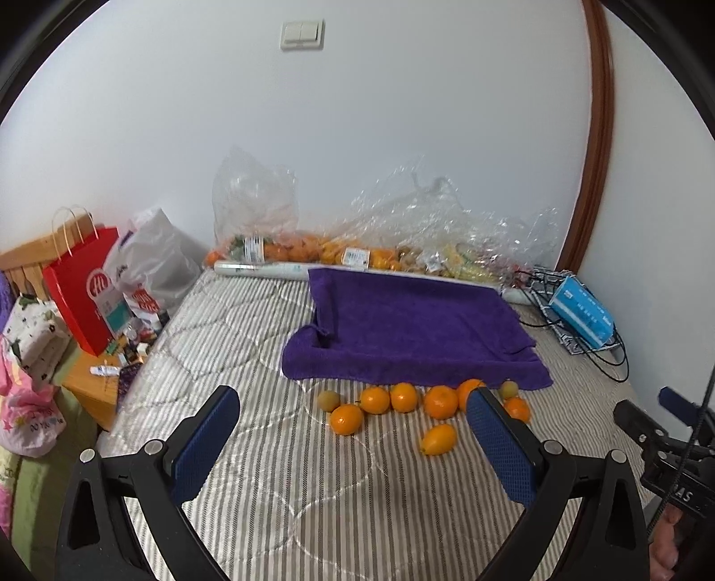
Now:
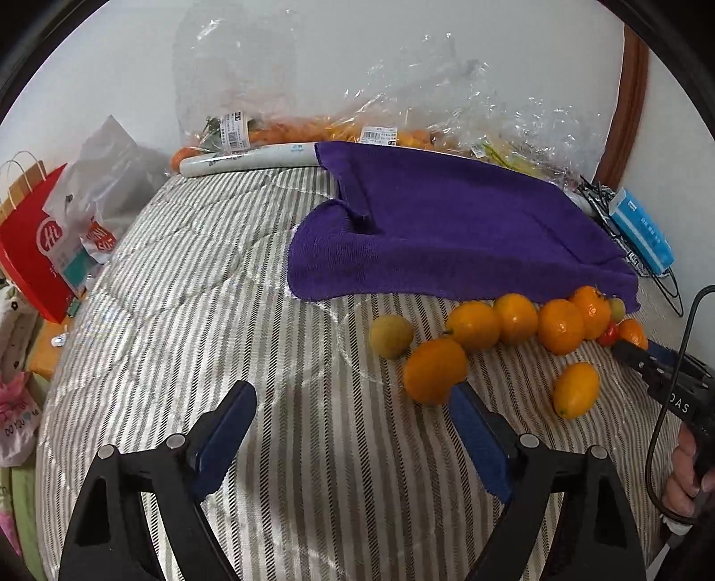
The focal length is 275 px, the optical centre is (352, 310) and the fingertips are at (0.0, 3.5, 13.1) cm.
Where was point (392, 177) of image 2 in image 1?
[357, 297]
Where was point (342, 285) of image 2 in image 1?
[310, 373]
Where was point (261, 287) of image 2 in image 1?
[267, 368]
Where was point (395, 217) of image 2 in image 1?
[353, 329]
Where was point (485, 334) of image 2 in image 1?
[380, 404]
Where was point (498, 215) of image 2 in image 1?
[435, 322]
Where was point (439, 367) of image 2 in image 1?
[345, 417]
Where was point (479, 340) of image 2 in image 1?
[374, 407]
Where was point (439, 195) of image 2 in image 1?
[389, 309]
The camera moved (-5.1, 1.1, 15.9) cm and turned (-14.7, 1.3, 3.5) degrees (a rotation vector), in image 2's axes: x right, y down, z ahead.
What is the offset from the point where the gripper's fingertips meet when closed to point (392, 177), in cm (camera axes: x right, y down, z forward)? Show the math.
Same point in image 1: (357, 297)
Lens distortion: too large to triangulate
Estimated depth ≈ 29.0 cm
Right of the camera ≈ 4.6 cm
Down from the camera ≈ -15.4 cm
From the fingertips = (right, down, depth) - fingertips = (4.6, -15.4, 29.0) - (0.0, 3.5, 13.1) = (4.6, -18.9, 15.9) cm
Would closing now pinch that exact spot? no
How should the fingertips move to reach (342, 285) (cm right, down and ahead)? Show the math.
Same point in image 1: (310, 373)
Lens distortion: small
With the camera's turn undone = (310, 373) rotated by (14.7, -1.3, -3.5) degrees = (306, 304)
Parallax in x = 306 - 342 = -36 px
Pixels from centre = 306 - 352 = -46 px
Depth = (focal length * move right - pixels from centre * move ahead) / parallax = (275 * (-5.1) - (-46) * 15.9) / (-36) = (-1402.5 - (-731.4)) / (-36) = -671.1 / (-36) = 18.6 cm
Right of the camera = (x - centre x) * depth / focal length = (342 - 352) * 18.6 / 275 = -0.7 cm
Down from the camera = (y - centre y) * depth / focal length = (285 - 310) * 18.6 / 275 = -1.7 cm
From the fingertips = (right, down, depth) - fingertips = (-0.7, -1.7, 18.6) - (0.0, 3.5, 13.1) = (-0.7, -5.2, 5.5) cm
Would closing now pinch that exact spot? no
